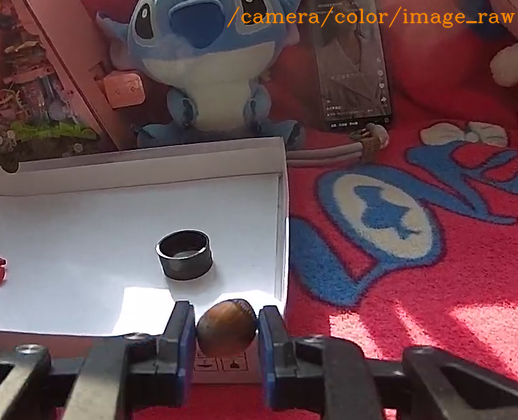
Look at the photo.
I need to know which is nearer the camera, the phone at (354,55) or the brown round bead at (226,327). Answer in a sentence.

The brown round bead is nearer the lens.

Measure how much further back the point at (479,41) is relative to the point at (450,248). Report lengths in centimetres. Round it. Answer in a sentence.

The gap is 18 centimeters.

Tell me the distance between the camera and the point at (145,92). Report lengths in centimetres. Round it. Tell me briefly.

About 47 centimeters from the camera.

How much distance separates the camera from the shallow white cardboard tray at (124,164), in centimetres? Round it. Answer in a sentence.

The shallow white cardboard tray at (124,164) sits about 42 centimeters away.

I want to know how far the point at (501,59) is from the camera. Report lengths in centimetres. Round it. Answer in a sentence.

The camera is 45 centimeters from the point at (501,59).

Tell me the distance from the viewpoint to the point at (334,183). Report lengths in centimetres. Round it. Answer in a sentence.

It's about 39 centimeters away.

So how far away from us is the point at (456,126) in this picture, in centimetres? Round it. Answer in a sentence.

The depth is 46 centimeters.

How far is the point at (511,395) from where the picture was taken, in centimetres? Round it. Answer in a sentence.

That's 7 centimeters.

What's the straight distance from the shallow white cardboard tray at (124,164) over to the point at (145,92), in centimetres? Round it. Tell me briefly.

Just about 9 centimeters.

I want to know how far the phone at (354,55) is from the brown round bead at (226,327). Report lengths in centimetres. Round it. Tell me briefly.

Roughly 41 centimeters in a straight line.

